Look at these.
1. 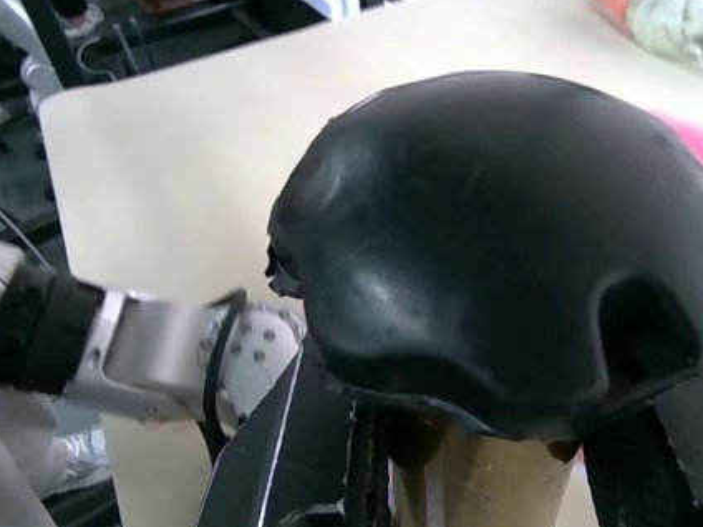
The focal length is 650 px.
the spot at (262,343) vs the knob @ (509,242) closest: the knob @ (509,242)
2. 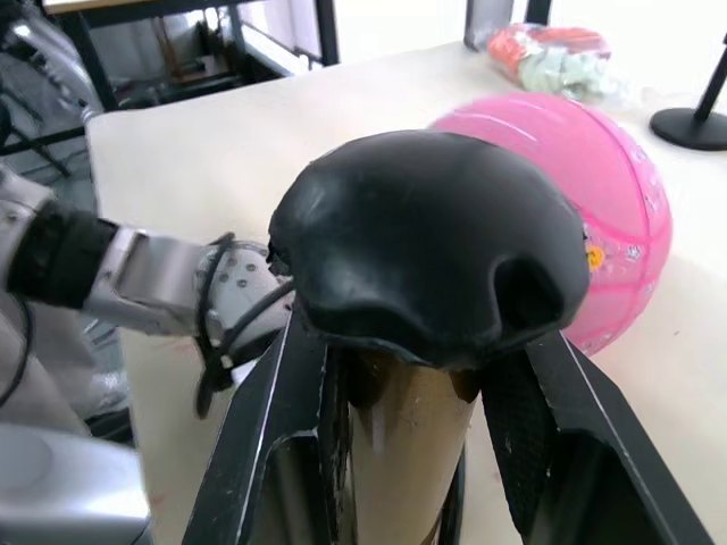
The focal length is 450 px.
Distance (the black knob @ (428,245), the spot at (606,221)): 197 mm
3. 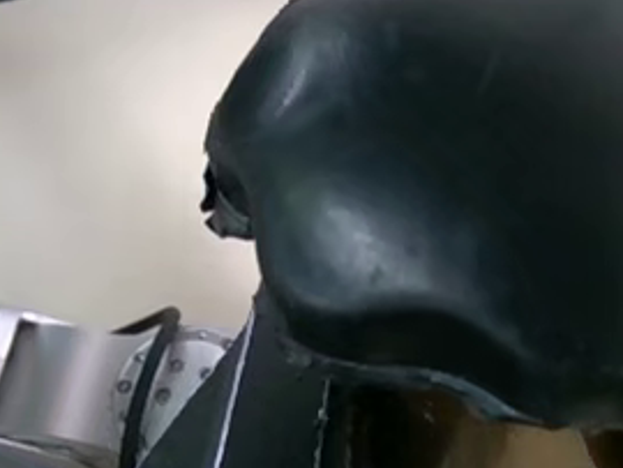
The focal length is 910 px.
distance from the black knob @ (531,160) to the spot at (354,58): 14 mm
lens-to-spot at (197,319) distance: 472 mm
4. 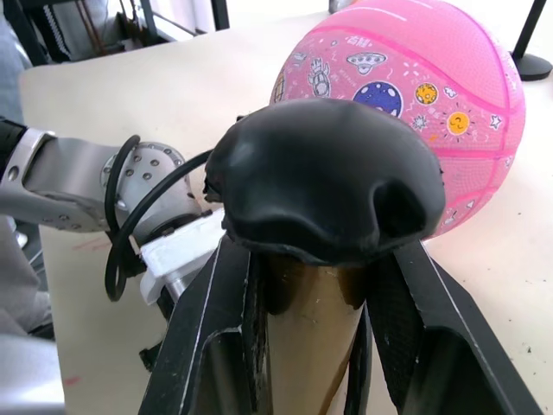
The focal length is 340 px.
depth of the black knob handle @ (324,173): 57 mm
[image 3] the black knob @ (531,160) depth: 55 mm
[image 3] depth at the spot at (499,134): 56 mm
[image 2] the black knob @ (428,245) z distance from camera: 56 mm
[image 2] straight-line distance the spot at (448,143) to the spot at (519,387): 39 mm
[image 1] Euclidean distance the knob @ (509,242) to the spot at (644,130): 21 mm
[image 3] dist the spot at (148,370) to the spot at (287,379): 265 mm
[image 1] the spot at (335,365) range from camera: 60 mm
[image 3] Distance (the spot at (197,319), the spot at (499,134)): 425 mm
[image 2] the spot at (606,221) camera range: 216 mm
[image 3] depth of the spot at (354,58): 61 mm
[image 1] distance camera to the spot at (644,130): 63 mm
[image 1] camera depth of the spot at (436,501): 84 mm
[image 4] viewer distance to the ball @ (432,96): 180 mm
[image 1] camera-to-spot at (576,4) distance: 762 mm
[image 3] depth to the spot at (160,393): 330 mm
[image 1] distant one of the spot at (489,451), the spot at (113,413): the spot at (113,413)
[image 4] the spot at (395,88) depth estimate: 182 mm
